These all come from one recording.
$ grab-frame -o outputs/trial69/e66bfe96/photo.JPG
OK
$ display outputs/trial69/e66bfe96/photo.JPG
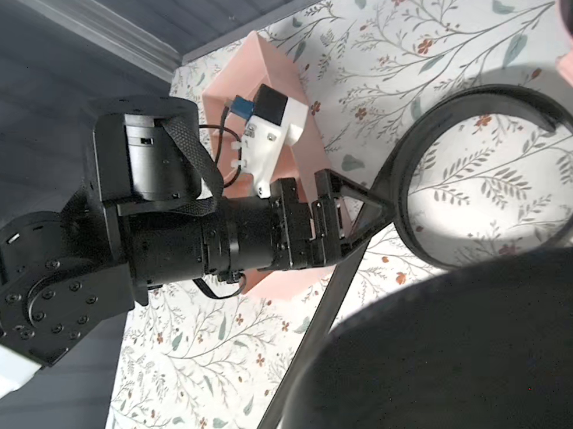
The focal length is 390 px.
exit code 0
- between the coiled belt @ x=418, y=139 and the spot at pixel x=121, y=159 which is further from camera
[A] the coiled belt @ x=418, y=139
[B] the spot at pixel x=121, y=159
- [A]
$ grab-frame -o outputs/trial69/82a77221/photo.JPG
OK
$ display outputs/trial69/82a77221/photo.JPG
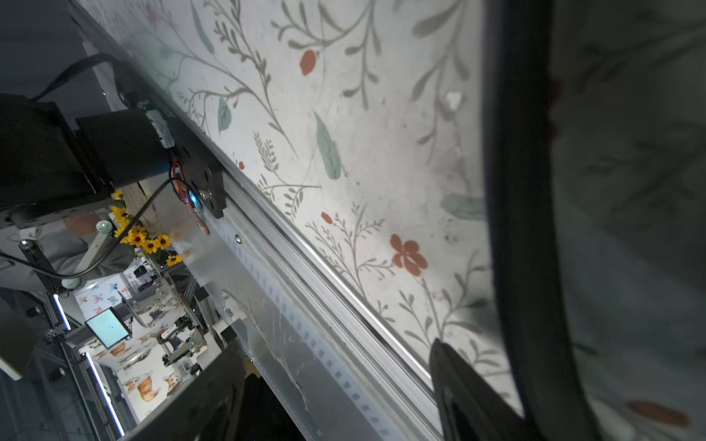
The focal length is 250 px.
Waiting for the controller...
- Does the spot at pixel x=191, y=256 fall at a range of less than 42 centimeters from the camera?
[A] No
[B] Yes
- [A]
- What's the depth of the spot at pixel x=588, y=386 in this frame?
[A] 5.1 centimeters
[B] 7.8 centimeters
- [B]
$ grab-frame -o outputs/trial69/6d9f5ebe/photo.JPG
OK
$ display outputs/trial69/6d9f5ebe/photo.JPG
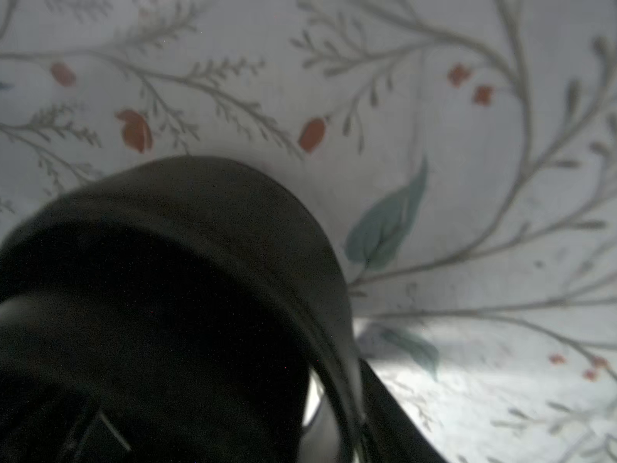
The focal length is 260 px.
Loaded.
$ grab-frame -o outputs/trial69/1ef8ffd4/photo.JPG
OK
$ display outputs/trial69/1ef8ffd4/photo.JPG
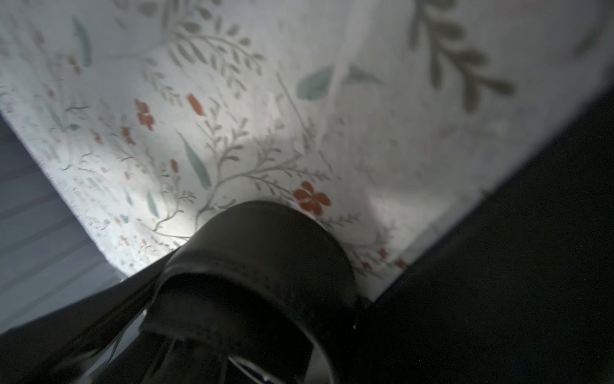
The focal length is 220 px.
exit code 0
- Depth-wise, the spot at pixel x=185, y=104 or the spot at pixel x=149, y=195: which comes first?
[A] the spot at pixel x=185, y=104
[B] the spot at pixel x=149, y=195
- [A]
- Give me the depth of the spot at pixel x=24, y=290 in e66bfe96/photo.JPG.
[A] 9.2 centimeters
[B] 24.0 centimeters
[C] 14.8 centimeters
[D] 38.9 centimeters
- [B]
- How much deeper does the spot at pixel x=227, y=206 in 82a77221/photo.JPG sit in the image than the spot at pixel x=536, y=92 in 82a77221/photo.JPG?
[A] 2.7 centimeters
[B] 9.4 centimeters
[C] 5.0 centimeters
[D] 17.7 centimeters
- [D]
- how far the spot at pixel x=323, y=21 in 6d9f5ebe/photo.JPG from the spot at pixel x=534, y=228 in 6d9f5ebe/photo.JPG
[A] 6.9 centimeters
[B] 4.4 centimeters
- [A]
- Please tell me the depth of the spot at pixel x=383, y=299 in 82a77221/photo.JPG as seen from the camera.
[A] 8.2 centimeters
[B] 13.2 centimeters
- [B]
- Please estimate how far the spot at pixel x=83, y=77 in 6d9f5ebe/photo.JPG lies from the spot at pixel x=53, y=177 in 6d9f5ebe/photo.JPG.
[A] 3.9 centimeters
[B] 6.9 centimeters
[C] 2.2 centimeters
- [A]
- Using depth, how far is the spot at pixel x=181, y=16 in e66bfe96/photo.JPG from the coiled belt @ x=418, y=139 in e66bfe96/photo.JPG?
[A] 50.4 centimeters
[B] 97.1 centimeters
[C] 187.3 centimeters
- [A]
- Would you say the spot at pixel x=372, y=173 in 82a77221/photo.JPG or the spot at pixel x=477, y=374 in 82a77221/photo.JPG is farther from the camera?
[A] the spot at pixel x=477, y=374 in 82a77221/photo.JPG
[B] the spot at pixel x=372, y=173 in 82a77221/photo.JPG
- [B]
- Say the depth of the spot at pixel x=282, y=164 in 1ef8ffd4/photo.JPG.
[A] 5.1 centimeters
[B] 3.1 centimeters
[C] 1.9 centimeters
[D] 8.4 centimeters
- [D]
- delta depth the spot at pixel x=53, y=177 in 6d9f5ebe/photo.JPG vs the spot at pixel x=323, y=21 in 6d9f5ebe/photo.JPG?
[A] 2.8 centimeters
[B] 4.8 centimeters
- [A]
